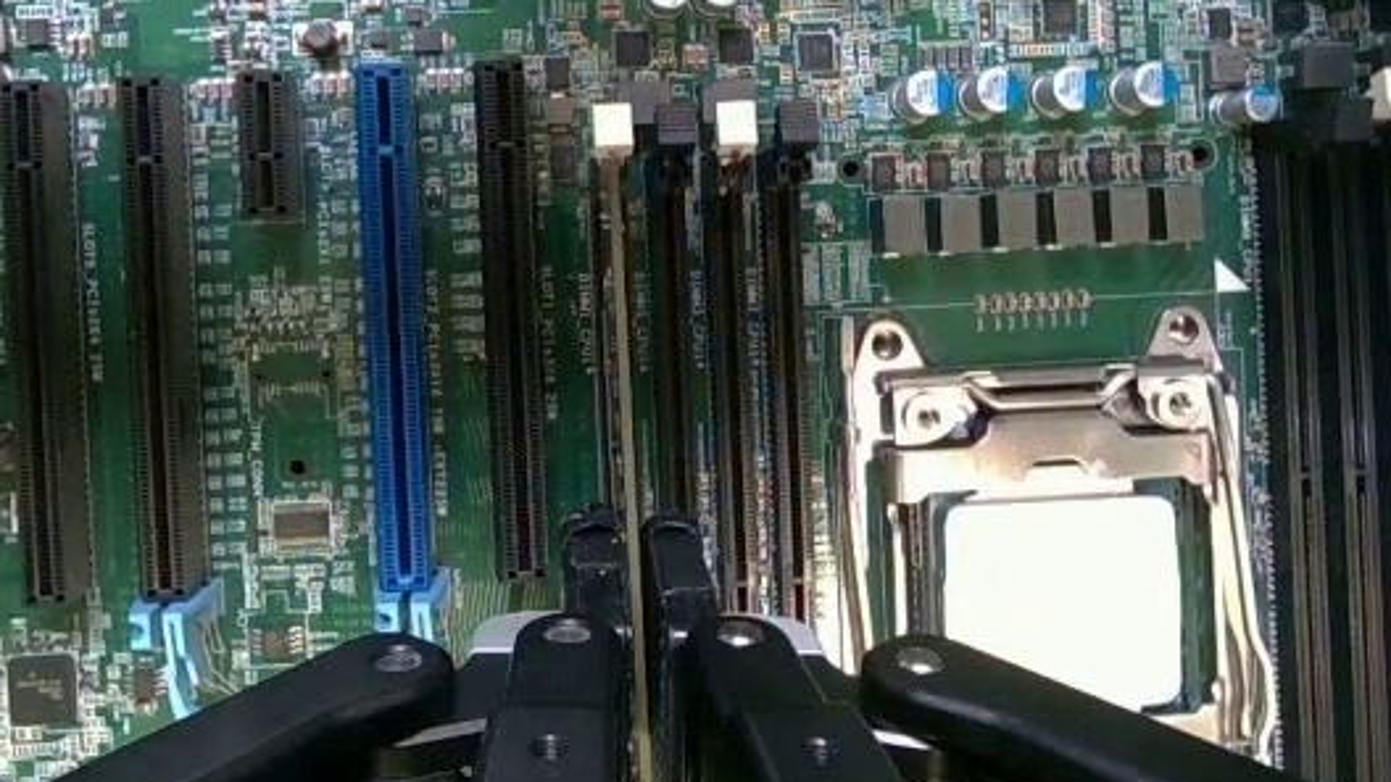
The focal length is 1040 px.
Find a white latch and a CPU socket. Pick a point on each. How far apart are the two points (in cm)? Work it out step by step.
White latch: at (615, 127), depth: about 16.9 cm
CPU socket: at (1049, 541), depth: about 18.3 cm
Offset across the image: about 10.6 cm
Depth offset = 18.3 - 16.9 = 1.4 cm
Straight-line distance = sqrt(offset across the image^2 + depth offset^2) = sqrt(10.6^2 + 1.4^2) = 10.7 cm
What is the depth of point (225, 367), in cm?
18.5
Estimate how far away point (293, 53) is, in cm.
18.6
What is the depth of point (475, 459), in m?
0.187
